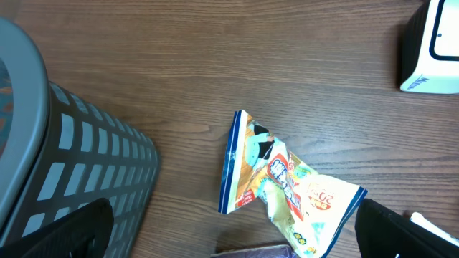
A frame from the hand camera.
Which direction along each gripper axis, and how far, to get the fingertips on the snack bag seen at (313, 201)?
right 11.2 cm; down 15.4 cm; forward 17.0 cm
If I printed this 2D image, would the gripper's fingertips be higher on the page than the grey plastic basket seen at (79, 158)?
no
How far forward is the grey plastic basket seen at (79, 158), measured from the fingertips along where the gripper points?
8.4 cm
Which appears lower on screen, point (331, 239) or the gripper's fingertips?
point (331, 239)
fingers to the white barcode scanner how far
36.2 cm
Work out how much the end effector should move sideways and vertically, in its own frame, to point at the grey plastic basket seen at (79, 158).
left 12.0 cm; down 2.9 cm
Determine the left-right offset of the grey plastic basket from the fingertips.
left 12.0 cm
